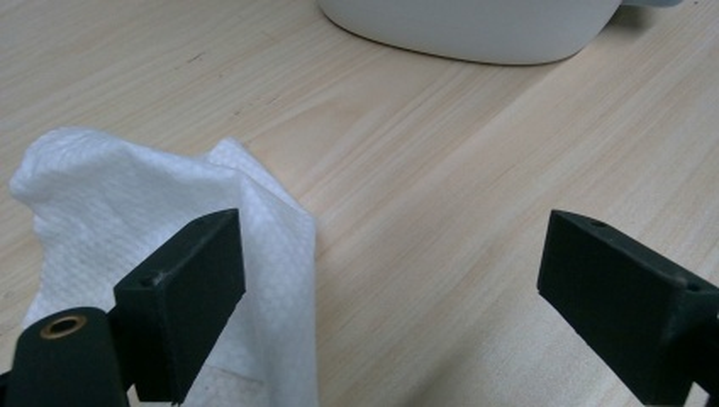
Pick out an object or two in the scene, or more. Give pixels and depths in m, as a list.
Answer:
- towel (128, 211): 0.140 m

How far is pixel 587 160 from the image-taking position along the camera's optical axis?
0.575 feet

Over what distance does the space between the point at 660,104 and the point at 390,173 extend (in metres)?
0.15

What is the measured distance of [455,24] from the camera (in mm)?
191

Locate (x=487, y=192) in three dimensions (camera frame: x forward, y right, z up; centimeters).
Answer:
(16.7, 5.8, 0.5)

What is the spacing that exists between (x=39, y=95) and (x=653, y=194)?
0.33 metres

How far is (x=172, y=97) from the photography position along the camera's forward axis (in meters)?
0.21

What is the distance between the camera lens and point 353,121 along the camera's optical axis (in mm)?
193

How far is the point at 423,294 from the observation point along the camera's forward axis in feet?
0.48

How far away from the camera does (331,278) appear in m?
0.15

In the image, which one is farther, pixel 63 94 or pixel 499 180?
pixel 63 94

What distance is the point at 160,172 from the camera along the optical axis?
0.13 m

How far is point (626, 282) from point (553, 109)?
14.4 centimetres

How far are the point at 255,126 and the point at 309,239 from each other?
8.8 cm

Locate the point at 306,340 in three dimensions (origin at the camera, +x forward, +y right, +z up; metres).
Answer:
(0.118, -0.017, -0.044)

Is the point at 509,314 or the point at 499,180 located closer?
the point at 509,314

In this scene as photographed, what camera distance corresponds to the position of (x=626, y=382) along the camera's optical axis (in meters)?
0.07

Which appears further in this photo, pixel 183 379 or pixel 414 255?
pixel 414 255
